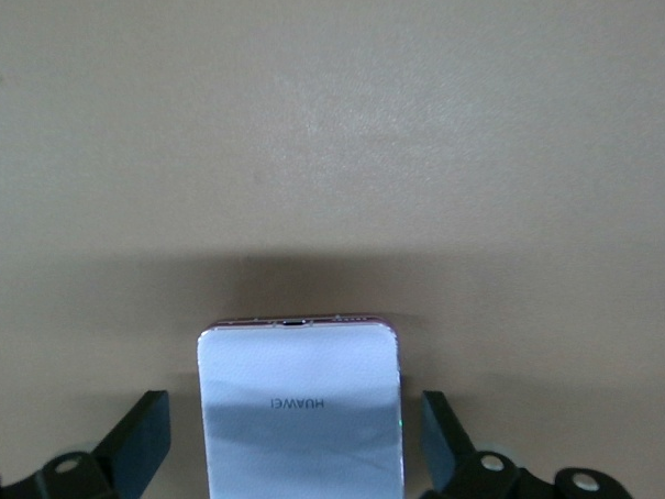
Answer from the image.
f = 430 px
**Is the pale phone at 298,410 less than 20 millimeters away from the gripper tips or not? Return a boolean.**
True

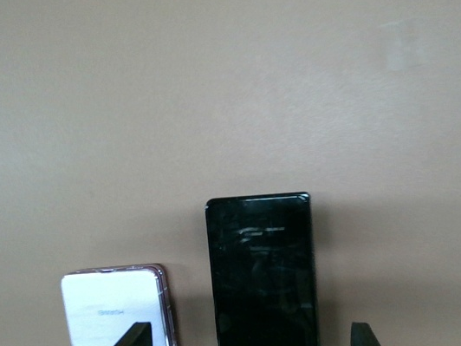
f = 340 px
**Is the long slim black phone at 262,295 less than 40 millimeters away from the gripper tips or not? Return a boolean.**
False

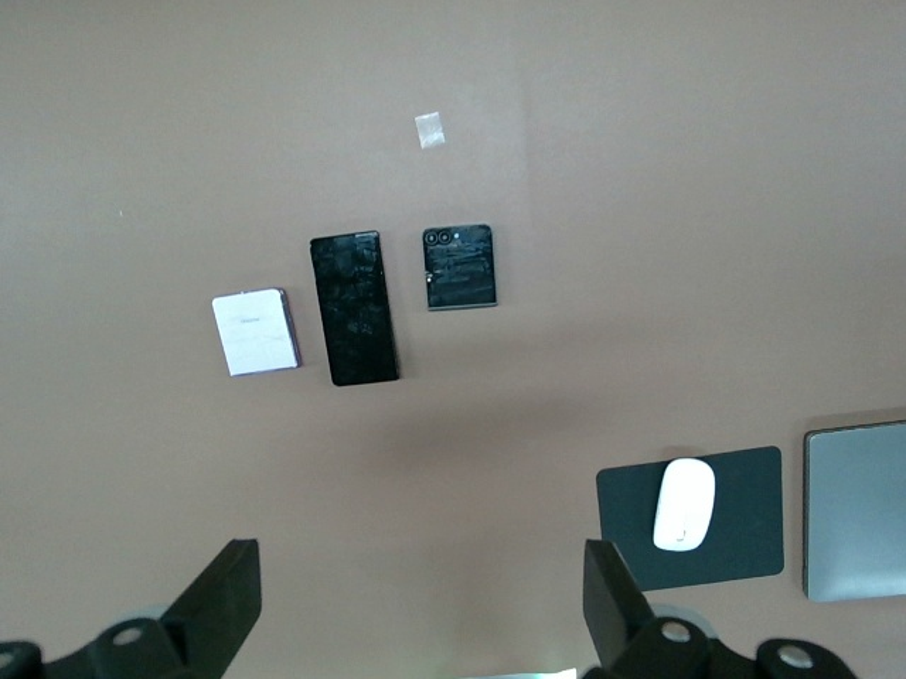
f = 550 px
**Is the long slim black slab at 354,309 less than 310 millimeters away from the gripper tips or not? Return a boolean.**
False

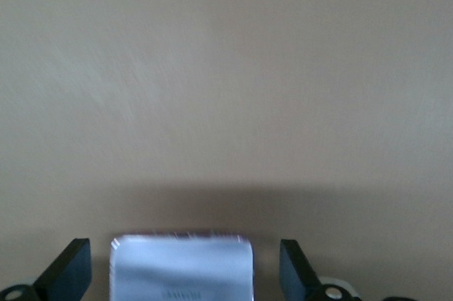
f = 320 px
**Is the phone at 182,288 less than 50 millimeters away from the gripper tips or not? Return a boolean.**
True

